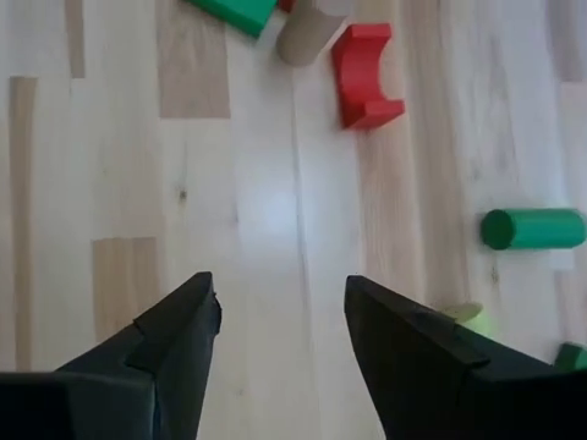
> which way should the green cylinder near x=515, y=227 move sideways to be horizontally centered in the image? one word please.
left
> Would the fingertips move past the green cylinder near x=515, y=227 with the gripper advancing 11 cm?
no
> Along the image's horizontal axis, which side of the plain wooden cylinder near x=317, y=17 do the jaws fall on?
left
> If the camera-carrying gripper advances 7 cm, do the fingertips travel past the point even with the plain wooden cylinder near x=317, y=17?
no
